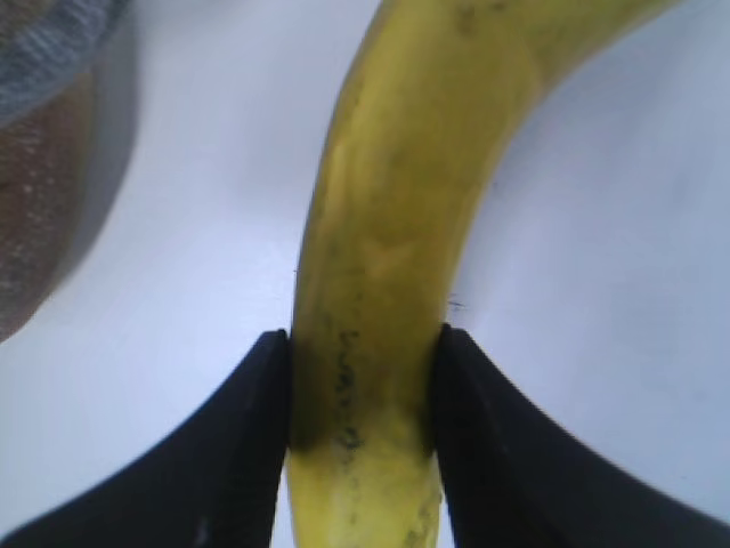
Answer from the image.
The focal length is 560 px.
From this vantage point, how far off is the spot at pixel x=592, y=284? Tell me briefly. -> Maybe 19.3 cm.
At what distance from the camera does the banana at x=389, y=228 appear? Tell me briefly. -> 10.2 cm, roughly.
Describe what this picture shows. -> Two dark gripper fingers are on either side of a curved yellow banana over a pale surface, with a dark, brownish rounded object partly in view at the upper left.
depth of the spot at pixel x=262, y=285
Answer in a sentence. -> The spot at pixel x=262, y=285 sits about 19.9 cm away.
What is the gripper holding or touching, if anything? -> A yellow banana.
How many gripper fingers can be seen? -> There are two gripper fingers in view.
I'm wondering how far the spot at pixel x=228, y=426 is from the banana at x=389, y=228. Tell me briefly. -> Approximately 4.3 cm.
